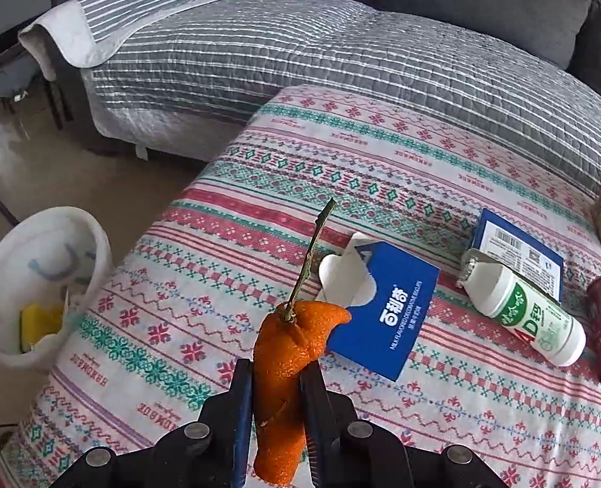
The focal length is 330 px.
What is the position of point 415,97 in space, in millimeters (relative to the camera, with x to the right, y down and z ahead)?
(151, -196, 382)

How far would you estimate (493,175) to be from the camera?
31.0 centimetres

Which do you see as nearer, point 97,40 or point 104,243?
point 104,243

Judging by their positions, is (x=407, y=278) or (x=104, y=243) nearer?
(x=407, y=278)

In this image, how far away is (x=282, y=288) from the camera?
0.728ft

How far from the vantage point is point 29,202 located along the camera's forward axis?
77.1 cm

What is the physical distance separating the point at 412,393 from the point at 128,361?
18.4 cm

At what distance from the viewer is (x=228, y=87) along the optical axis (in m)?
0.480

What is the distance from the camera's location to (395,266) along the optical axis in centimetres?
21.1

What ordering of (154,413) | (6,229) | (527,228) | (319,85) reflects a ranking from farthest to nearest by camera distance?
(6,229), (319,85), (527,228), (154,413)

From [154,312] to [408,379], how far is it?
0.175 m

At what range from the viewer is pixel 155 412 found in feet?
0.536

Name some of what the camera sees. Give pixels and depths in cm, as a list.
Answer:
- orange peel (287, 353): 10.7 cm
- bench (435, 443): 15.6 cm

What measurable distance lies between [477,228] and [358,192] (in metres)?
0.107

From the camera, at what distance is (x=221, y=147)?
1.971 feet

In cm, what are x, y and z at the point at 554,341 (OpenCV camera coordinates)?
(17.7, 5.9, 16.8)

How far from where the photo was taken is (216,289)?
0.721ft

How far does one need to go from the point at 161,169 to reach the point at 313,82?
1.806ft
